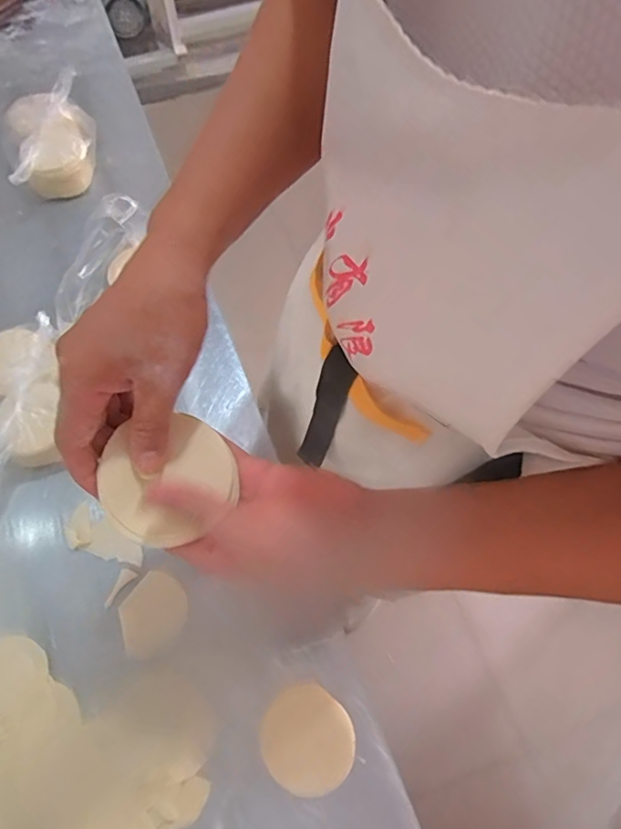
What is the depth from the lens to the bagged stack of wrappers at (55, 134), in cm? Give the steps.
Edges: (64, 69), (64, 200)
Physical span across the line of sight ~ 19.6 cm
Apparent span = 200 - 69 = 131 px
Focal length ~ 530 px
Distance = focal length * physical span / apparent span = 530 * 19.6 / 131 = 79.3 cm
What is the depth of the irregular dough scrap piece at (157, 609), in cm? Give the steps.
Edges: (151, 570), (150, 657)
Physical span across the line of sight ~ 9.1 cm
Apparent span = sqrt((151 - 150)**2 + (657 - 570)**2) = 87 px
Distance = focal length * physical span / apparent span = 530 * 9.1 / 87 = 55.4 cm
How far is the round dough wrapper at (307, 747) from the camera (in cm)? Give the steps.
Edges: (307, 682), (307, 798)
Physical span across the line of sight ~ 11.0 cm
Apparent span = 798 - 682 = 116 px
Distance = focal length * physical span / apparent span = 530 * 11.0 / 116 = 50.3 cm
